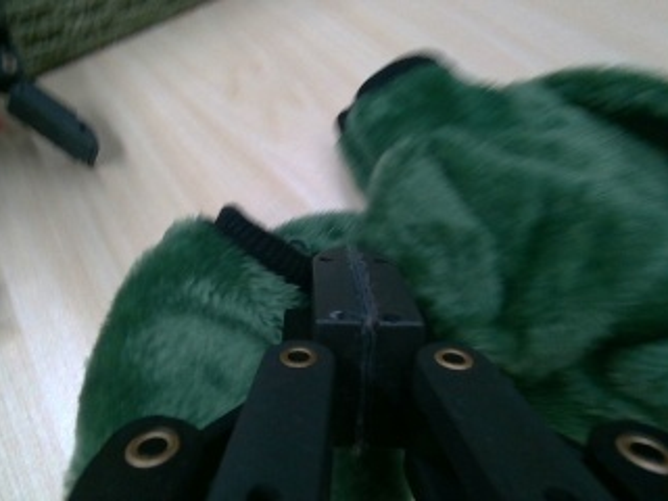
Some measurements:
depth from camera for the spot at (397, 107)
About 16.6 centimetres.
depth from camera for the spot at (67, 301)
About 17.2 centimetres.
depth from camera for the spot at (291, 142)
About 20.9 centimetres.
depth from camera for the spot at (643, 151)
About 16.3 centimetres.
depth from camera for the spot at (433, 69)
About 16.5 centimetres.
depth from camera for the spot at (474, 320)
About 9.9 centimetres.
